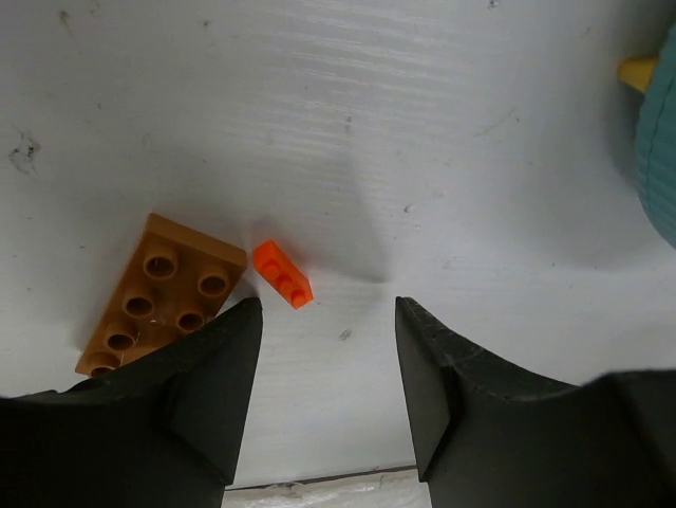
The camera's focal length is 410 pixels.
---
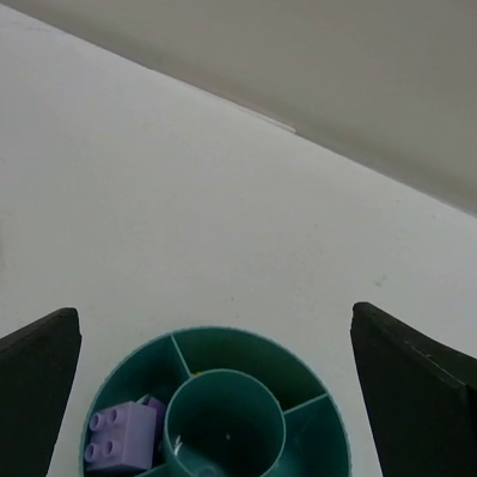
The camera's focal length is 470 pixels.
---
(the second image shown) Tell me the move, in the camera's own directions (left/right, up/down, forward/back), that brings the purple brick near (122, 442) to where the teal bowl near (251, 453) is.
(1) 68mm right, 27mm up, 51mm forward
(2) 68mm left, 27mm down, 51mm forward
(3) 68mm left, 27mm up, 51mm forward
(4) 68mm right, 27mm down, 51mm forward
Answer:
4
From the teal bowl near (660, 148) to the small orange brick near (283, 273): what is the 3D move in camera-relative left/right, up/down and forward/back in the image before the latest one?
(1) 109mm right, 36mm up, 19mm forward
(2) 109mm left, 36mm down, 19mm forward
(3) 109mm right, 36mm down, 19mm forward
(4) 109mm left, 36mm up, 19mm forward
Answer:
2
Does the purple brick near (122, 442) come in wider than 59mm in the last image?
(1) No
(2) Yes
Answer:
1
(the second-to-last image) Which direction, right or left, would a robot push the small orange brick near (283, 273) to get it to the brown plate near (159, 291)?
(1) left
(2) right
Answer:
1
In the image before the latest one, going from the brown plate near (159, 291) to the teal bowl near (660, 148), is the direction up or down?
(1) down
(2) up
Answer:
2
